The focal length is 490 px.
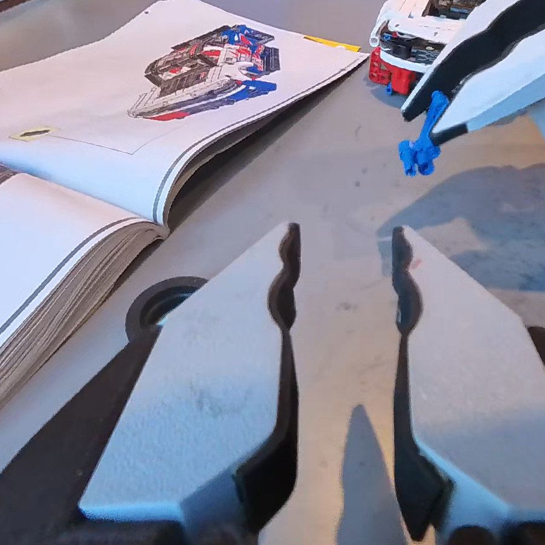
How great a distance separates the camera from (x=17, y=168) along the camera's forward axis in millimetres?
289

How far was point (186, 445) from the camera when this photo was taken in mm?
74

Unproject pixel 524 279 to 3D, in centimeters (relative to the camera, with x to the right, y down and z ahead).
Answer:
(12.8, 0.4, 22.6)

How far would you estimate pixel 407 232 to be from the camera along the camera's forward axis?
0.405 ft

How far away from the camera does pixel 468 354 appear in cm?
8.3

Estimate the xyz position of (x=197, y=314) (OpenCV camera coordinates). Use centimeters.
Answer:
(-1.4, 0.8, 10.0)

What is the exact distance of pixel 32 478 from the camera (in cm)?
7.3

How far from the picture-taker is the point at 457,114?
0.190m

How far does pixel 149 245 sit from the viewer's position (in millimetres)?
261

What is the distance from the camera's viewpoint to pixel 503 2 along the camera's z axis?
8.16 inches

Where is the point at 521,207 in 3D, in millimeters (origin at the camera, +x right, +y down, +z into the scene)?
(147, -38, 263)

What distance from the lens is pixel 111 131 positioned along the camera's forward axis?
292 millimetres
